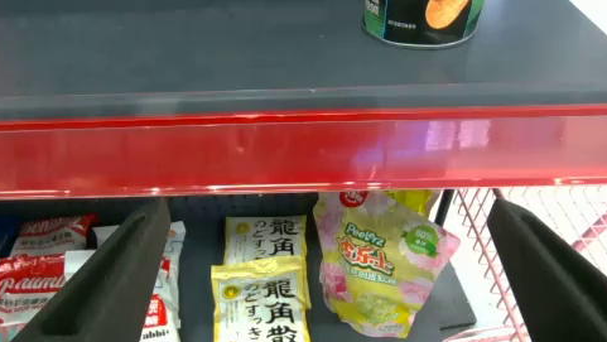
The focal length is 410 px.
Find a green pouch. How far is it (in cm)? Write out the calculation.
Pixel: (379, 271)
Edge pixels: (318, 232), (428, 294)
Size in pixels = √((428 - 318)² + (294 - 232)²) = 126 px
True size ≈ 14.4 cm
Distance from the camera = focal length × true size / size in pixels = 410 × 14.4 / 126 = 46.9 cm
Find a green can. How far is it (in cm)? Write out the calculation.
Pixel: (423, 19)
Edge pixels: (364, 24), (476, 24)
Size in pixels = 476 - 364 = 112 px
True size ≈ 6.2 cm
Distance from the camera = focal length × true size / size in pixels = 410 × 6.2 / 112 = 22.7 cm
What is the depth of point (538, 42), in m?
0.235
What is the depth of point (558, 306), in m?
0.086
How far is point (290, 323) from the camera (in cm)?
51.9
